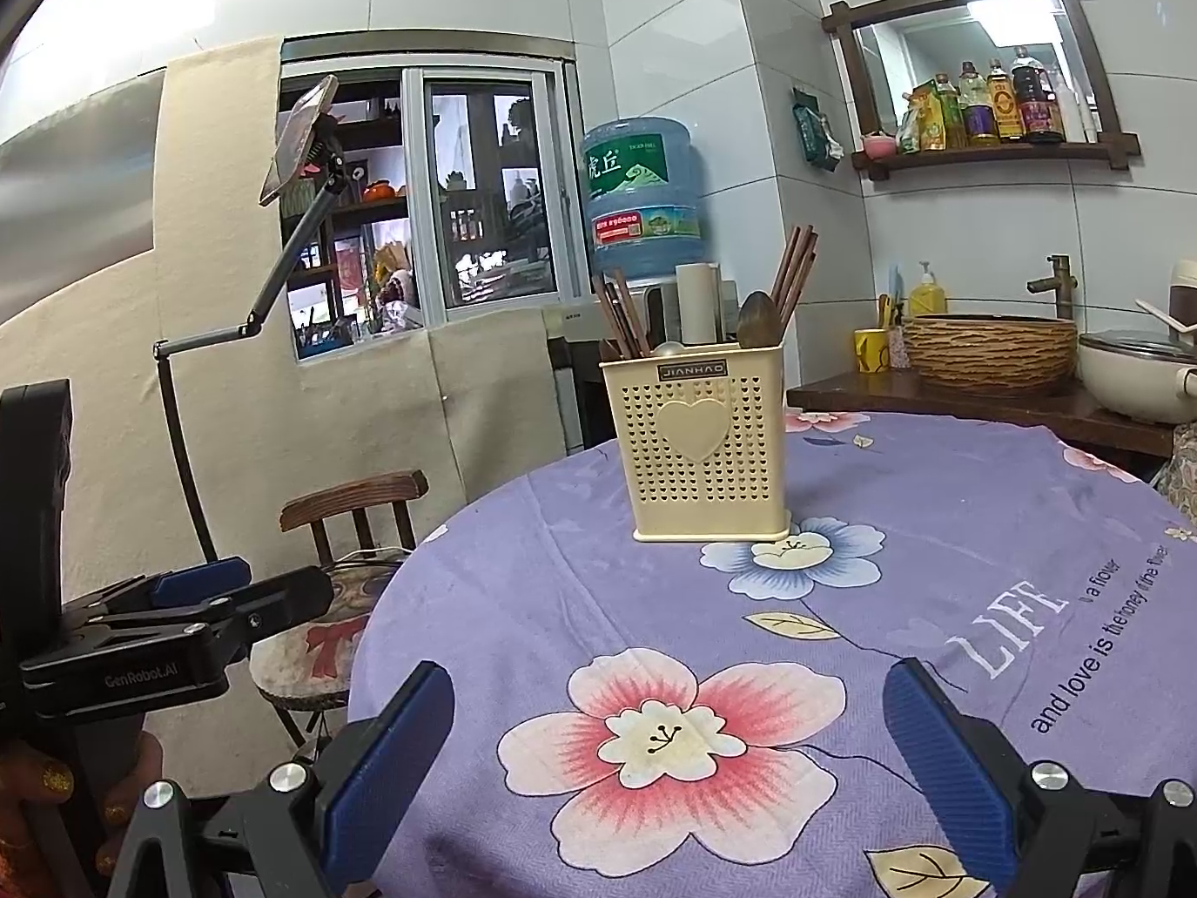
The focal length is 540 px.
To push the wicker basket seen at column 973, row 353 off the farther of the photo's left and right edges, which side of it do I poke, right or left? right
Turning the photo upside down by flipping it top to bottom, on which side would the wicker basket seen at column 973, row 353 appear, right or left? right
